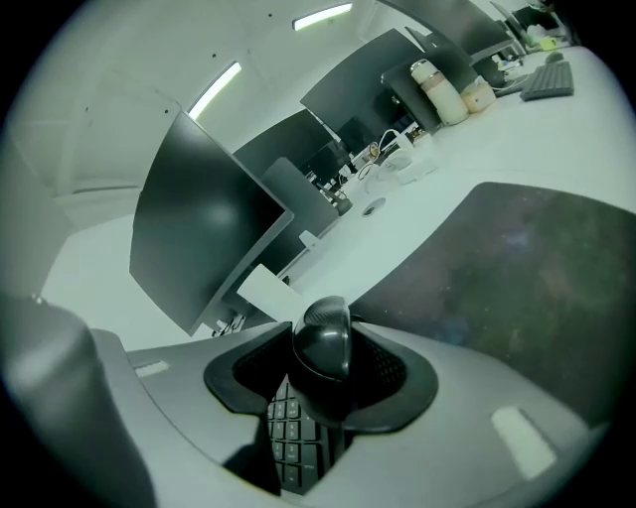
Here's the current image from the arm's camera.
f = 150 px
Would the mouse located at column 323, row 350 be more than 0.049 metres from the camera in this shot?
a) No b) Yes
b
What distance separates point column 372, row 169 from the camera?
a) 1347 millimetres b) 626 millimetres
b
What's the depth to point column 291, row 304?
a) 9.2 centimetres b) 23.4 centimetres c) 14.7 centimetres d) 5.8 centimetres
b
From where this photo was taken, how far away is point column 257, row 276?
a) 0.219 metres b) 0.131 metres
a
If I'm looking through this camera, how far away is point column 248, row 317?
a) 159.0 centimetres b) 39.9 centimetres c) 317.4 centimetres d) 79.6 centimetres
b
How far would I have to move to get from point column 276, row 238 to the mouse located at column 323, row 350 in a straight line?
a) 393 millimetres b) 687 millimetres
a
